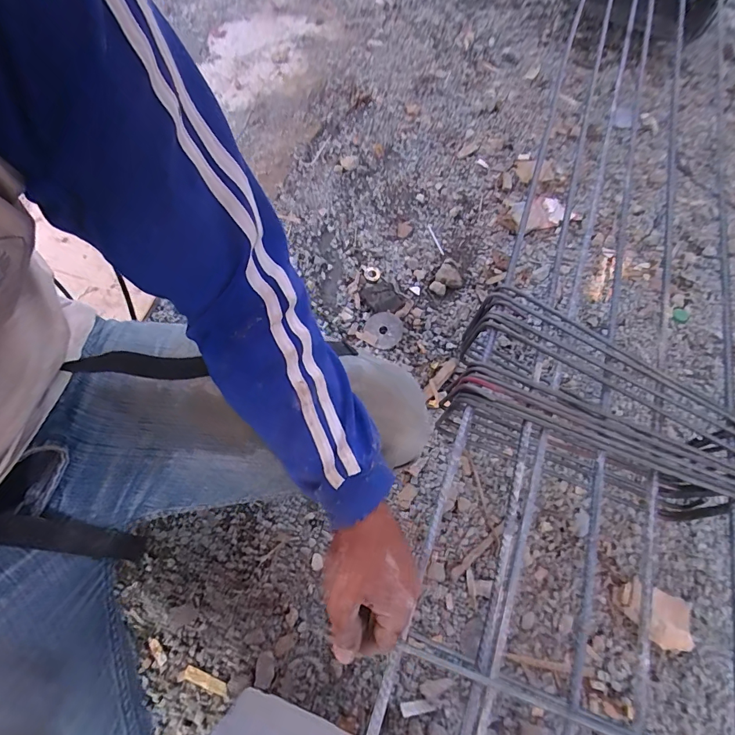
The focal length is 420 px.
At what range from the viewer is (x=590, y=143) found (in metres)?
1.06

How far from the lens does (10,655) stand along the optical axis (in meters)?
0.32

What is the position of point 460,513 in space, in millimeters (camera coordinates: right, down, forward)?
(144, 226, 646)

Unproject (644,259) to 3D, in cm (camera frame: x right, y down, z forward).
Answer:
(60.2, -23.6, 91.0)

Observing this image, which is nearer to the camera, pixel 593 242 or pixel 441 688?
pixel 441 688

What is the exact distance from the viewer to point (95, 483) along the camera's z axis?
0.36m

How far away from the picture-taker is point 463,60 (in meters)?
1.03

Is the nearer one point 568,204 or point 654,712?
point 654,712

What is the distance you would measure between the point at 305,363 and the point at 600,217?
909 mm

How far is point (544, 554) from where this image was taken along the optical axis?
63.3 cm

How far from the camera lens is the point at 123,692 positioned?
368 millimetres

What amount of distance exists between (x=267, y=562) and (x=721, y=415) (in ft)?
2.06

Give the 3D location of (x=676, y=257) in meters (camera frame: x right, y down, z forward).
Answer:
(0.687, -0.244, 0.928)

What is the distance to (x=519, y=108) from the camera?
1.03 metres

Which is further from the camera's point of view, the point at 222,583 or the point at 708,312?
the point at 708,312

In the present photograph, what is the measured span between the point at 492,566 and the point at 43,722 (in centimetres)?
52.7

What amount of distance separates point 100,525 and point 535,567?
572 millimetres

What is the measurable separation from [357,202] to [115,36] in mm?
734

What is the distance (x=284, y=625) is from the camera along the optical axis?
1.876ft

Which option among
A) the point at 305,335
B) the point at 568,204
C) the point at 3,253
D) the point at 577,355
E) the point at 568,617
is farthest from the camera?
the point at 568,204

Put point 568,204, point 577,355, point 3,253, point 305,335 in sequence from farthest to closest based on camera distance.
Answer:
1. point 568,204
2. point 577,355
3. point 305,335
4. point 3,253

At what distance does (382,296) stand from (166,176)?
0.57 meters

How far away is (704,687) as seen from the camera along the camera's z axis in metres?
0.57
